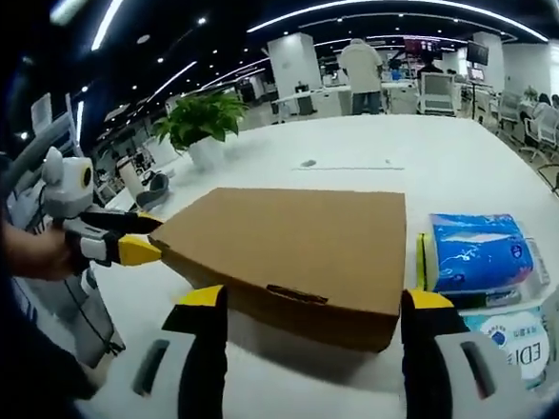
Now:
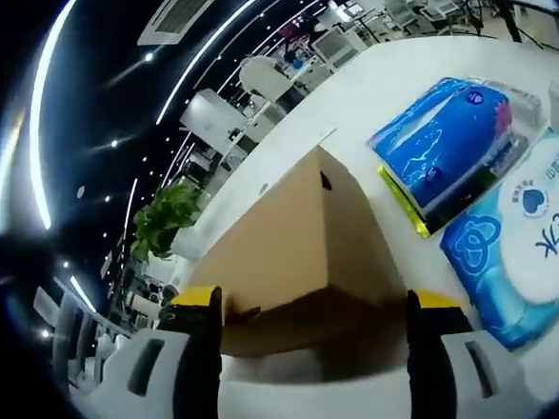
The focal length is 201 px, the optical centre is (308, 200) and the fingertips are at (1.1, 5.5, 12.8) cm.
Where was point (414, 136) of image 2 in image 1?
[465, 243]
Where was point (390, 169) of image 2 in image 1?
[435, 250]
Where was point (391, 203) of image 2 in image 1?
[414, 265]
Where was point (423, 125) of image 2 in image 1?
[475, 241]
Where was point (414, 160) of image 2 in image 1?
[453, 258]
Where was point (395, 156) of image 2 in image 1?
[444, 246]
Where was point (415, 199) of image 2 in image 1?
[436, 283]
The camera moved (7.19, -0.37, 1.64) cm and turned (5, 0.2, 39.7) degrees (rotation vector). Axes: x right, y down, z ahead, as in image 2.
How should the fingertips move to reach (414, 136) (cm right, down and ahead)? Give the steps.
In image 1: (465, 243)
Lens distortion: too large to triangulate
Estimated depth ≈ 14.6 cm
Right of the camera ≈ 8.9 cm
Down from the camera ≈ -5.4 cm
Offset = (right, down, depth) - fingertips = (8.9, -5.4, 14.6) - (1.1, 5.5, 12.8) = (7.8, -10.9, 1.8) cm
Between the fingers? no
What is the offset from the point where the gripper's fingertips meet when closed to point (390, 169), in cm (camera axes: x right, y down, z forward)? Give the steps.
In image 1: (435, 250)
Lens distortion: too large to triangulate
Estimated depth ≈ 16.1 cm
Right of the camera ≈ 7.0 cm
Down from the camera ≈ -2.6 cm
Offset = (right, down, depth) - fingertips = (7.0, -2.6, 16.1) - (1.1, 5.5, 12.8) = (5.9, -8.1, 3.3) cm
Between the fingers? no
